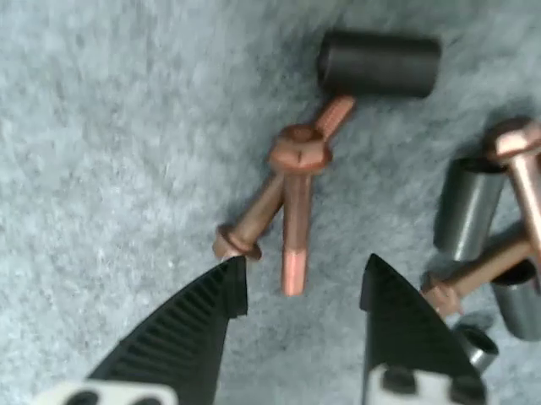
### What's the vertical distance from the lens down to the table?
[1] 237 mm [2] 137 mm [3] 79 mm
[2] 137 mm

